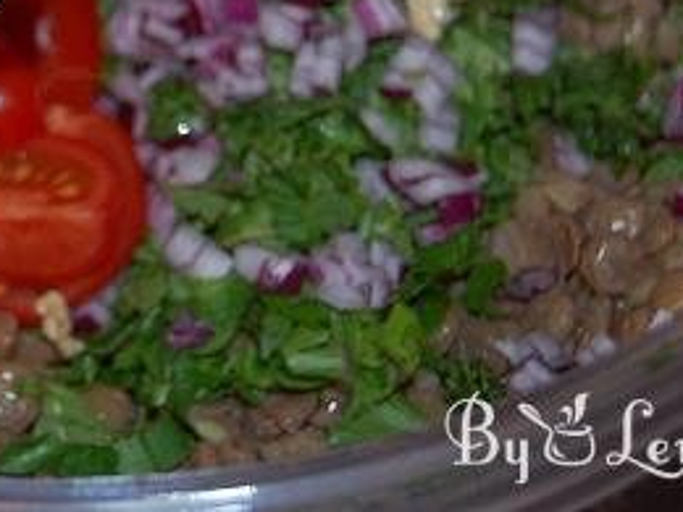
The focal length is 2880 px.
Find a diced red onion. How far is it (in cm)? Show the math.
Location: (355, 274)
Edges: (308, 269), (400, 277)
Apparent size = sqrt((400 - 308)^2 + (277 - 269)^2) = 92 px
Real size ≈ 1.2 cm
Distance from the camera = focal length * real size / apparent size = 2880 * 1.2 / 92 = 37.6 cm
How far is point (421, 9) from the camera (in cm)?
40.5
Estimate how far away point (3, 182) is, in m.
0.391
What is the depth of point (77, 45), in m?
0.401
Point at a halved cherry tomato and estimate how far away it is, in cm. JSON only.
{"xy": [38, 227], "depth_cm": 38.6}
